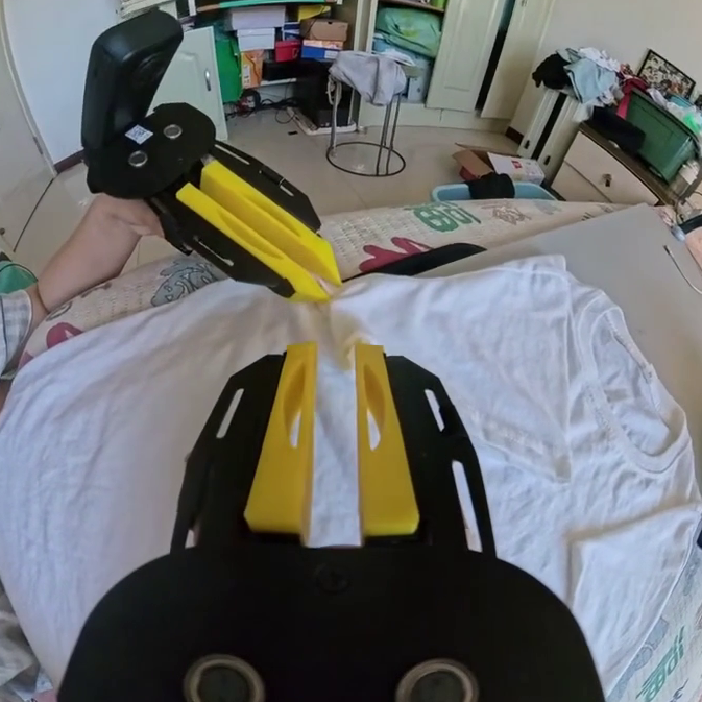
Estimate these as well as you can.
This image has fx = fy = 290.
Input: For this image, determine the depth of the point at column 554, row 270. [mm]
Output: 306 millimeters
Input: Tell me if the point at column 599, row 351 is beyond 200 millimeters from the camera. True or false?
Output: True
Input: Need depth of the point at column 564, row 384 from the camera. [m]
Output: 0.251 meters
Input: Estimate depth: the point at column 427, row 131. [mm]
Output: 1801 millimeters
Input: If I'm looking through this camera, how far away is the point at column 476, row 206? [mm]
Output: 435 millimeters
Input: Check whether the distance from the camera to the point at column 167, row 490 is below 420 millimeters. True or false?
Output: True
